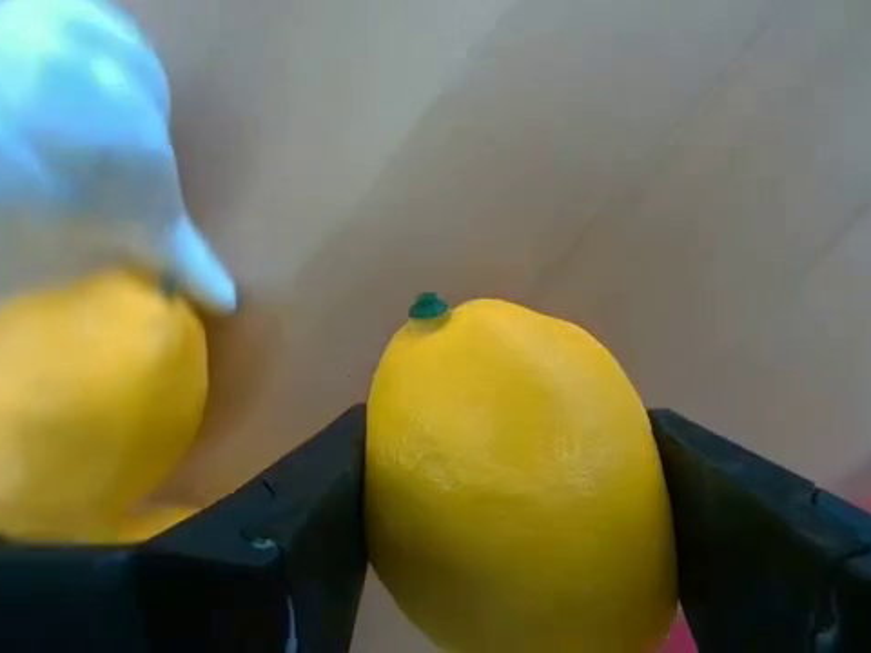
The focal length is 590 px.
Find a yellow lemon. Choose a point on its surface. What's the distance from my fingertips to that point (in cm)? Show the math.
Where the fingertips would meet: at (497, 435), depth ≈ 11.0 cm
Yellow lemon: at (519, 506), depth ≈ 7.8 cm
Forward = object depth − fingertip depth = 7.8 − 11.0 = -3.2 cm
Right of the fingertips ≈ 0.0 cm
Down from the fingertips ≈ 0.4 cm
Total distance = √(forward² + right² + down²) = √((-3.2)² + 0.0² + 0.4²) = 3.2 cm
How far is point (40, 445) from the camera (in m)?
0.12
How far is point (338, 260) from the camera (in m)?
0.15
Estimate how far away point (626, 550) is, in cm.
7.9
